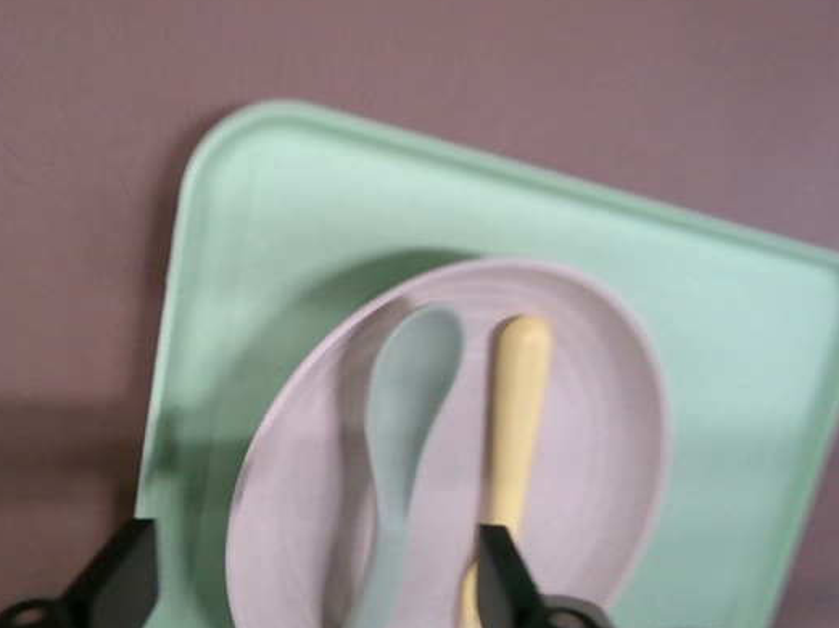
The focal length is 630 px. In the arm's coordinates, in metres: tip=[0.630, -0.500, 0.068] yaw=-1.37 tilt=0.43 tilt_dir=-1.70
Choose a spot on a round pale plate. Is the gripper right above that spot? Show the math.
Round pale plate: pixel (303, 501)
Going straight down, the gripper lands at: (260, 480)
Gap right in the picture ≈ 0.017 m
Gap up in the picture ≈ -0.014 m
Picture right, in the arm's axes = (cos(yaw), sin(yaw)) = (cos(-1.37), sin(-1.37)) = (0.199, -0.980)
Picture up, in the arm's axes = (-sin(yaw), cos(yaw)) = (0.980, 0.199)
Move = gap right · picture right + gap up · picture up = 0.017 · (0.199, -0.980) + (-0.014) · (0.980, 0.199) = (-0.010, -0.019) m
Goal = tip + move = (0.630, -0.500) + (-0.010, -0.019) = (0.620, -0.519) m
Length of the move = √((-0.010)² + (-0.019)²) = 0.021 m
Lined up (within 0.02 m)? 0.021 ≥ 0.02, so no
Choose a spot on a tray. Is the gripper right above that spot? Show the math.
Tray: pixel (313, 206)
Going straight down, the gripper lands at: (260, 480)
Gap right in the picture ≈ 0.027 m
Gap up in the picture ≈ 0.091 m
Picture right, in the arm's axes = (cos(yaw), sin(yaw)) = (cos(-1.37), sin(-1.37)) = (0.199, -0.980)
Picture up, in the arm's axes = (-sin(yaw), cos(yaw)) = (0.980, 0.199)
Move = gap right · picture right + gap up · picture up = 0.027 · (0.199, -0.980) + 0.091 · (0.980, 0.199) = (0.095, -0.008) m
Goal = tip + move = (0.630, -0.500) + (0.095, -0.008) = (0.725, -0.508) m
Length of the move = √(0.095² + (-0.008)²) = 0.095 m
Lined up (within 0.02 m)? 0.095 ≥ 0.02, so no
